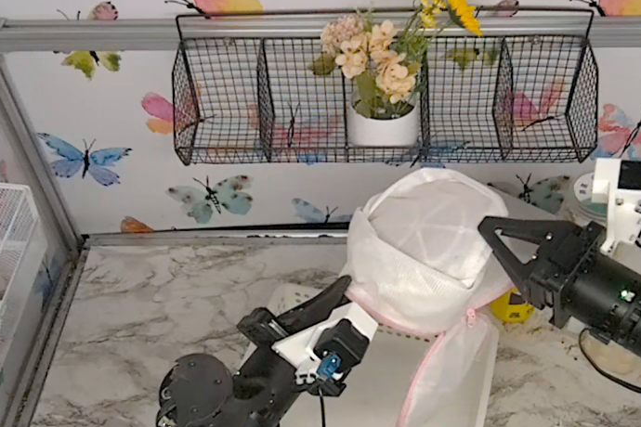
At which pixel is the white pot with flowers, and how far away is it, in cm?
(375, 61), 82.5 cm
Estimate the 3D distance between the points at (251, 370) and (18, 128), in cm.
70.1
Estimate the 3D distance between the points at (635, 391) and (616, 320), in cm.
6.9
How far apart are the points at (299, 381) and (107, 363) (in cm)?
57.6
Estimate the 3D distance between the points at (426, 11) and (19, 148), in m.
0.661
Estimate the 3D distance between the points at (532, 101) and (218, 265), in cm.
57.6
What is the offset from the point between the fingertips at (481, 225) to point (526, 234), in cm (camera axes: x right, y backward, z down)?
3.6, 1.5, 1.0
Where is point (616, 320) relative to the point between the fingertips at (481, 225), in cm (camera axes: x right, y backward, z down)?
9.3, 7.2, 8.2
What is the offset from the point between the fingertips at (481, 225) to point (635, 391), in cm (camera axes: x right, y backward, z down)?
11.8, 4.4, 14.0
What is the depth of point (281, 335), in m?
0.603
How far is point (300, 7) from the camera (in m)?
0.906
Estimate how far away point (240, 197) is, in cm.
122.9
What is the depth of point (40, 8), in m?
0.944
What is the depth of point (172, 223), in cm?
127.3
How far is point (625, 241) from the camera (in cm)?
58.1
